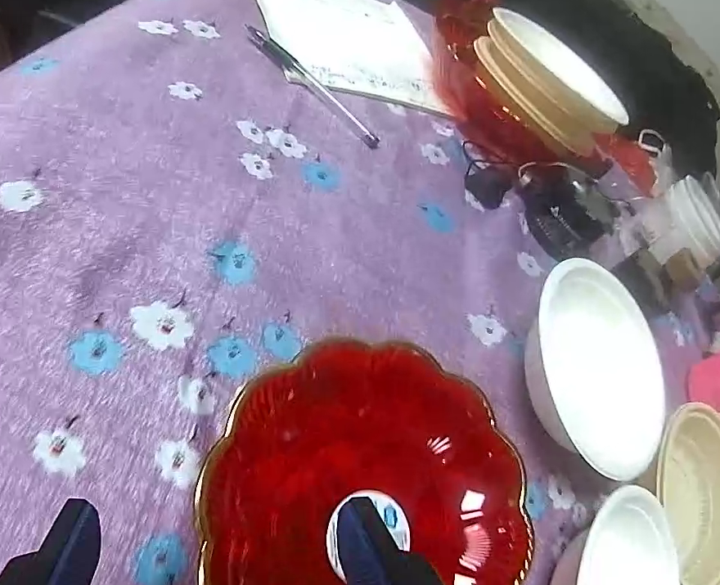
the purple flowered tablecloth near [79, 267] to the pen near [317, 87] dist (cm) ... 22.3
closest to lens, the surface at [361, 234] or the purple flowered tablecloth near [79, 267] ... purple flowered tablecloth near [79, 267]
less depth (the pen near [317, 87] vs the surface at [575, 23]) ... pen near [317, 87]
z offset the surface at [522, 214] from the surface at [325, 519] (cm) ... 19.9
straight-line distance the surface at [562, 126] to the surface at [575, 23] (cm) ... 109.4
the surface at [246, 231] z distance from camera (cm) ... 25.2
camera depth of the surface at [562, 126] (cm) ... 39.1
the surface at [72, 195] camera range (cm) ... 21.0
